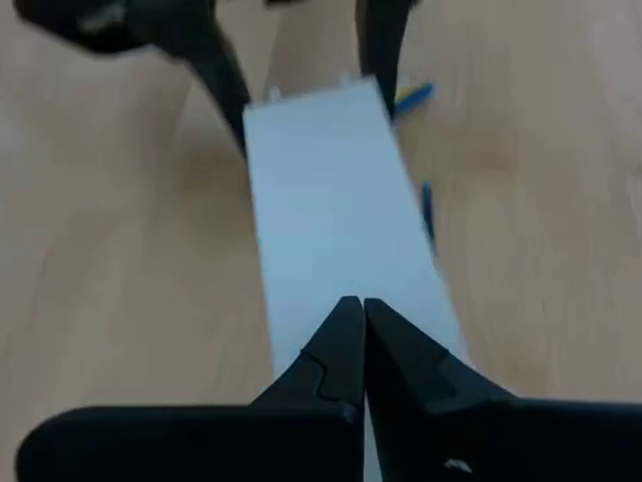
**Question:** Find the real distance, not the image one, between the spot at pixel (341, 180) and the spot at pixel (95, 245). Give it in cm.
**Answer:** 12.6 centimeters

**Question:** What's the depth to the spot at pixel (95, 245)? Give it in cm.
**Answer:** I'd say 20.1 centimeters.

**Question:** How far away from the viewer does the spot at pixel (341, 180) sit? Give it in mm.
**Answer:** 146 millimeters from the camera.

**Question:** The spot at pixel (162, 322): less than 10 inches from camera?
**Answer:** Yes.

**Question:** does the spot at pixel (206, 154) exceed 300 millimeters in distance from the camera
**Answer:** No.

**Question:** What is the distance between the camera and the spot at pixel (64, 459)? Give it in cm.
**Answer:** I'd say 3.7 centimeters.

